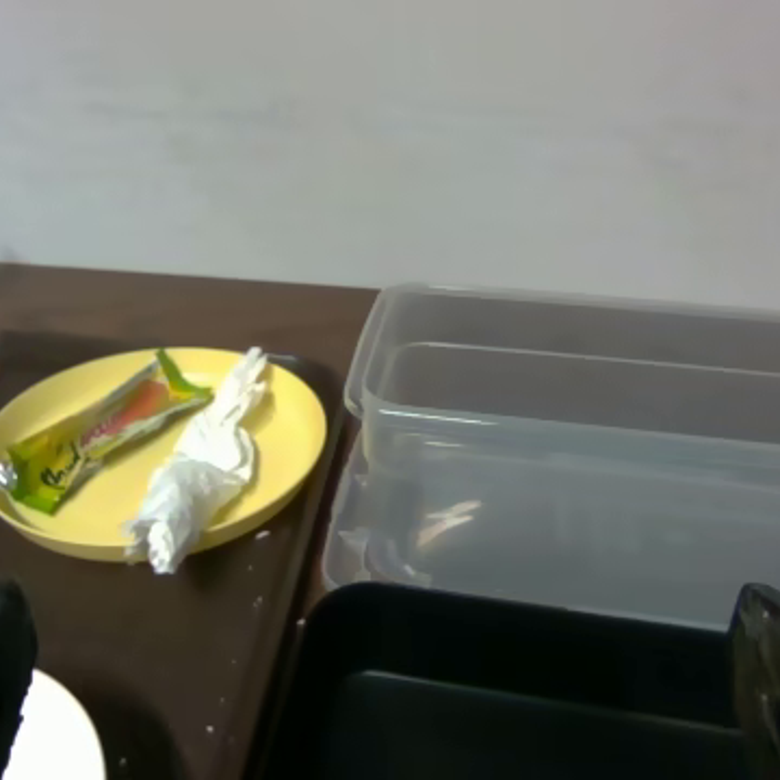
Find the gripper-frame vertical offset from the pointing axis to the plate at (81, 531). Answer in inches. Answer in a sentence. For the arm to point straight at the plate at (81, 531), its up/down shift in the gripper's frame is 5.3 inches down.
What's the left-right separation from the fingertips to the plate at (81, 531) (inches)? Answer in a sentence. With respect to the gripper tips, the lateral displacement of the plate at (81, 531) is 5.6 inches to the left.
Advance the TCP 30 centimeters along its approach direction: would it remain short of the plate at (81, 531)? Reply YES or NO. NO
